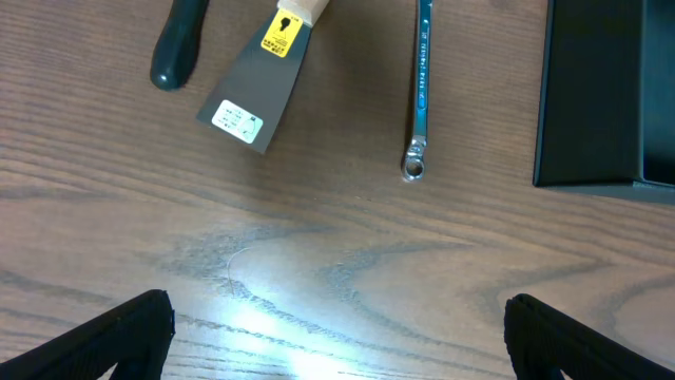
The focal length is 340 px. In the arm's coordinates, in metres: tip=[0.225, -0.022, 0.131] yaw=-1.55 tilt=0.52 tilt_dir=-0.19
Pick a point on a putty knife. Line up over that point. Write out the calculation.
Putty knife: pixel (245, 106)
Going straight down, the gripper lands at: (313, 250)
Offset right in the picture ≈ -0.048 m
Offset up in the picture ≈ 0.096 m
Picture right, in the arm's axes = (cos(yaw), sin(yaw)) = (cos(-1.55), sin(-1.55)) = (0.021, -1.000)
Picture up, in the arm's axes = (-sin(yaw), cos(yaw)) = (1.000, 0.021)
Move = offset right · picture right + offset up · picture up = -0.048 · (0.021, -1.000) + 0.096 · (1.000, 0.021) = (0.095, 0.050) m
Goal = tip + move = (0.225, -0.022) + (0.095, 0.050) = (0.320, 0.028) m
Distance to move = √(0.095² + 0.050²) = 0.107 m
Lined up already (within 0.02 m)? 0.107 ≥ 0.02, so no
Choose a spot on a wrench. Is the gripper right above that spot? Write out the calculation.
Wrench: pixel (413, 168)
Going straight down, the gripper lands at: (313, 250)
Offset right in the picture ≈ 0.069 m
Offset up in the picture ≈ 0.059 m
Picture right, in the arm's axes = (cos(yaw), sin(yaw)) = (cos(-1.55), sin(-1.55)) = (0.021, -1.000)
Picture up, in the arm's axes = (-sin(yaw), cos(yaw)) = (1.000, 0.021)
Move = offset right · picture right + offset up · picture up = 0.069 · (0.021, -1.000) + 0.059 · (1.000, 0.021) = (0.060, -0.068) m
Goal = tip + move = (0.225, -0.022) + (0.060, -0.068) = (0.285, -0.090) m
Distance to move = √(0.060² + (-0.068)²) = 0.091 m
Lined up (within 0.02 m)? 0.091 ≥ 0.02, so no
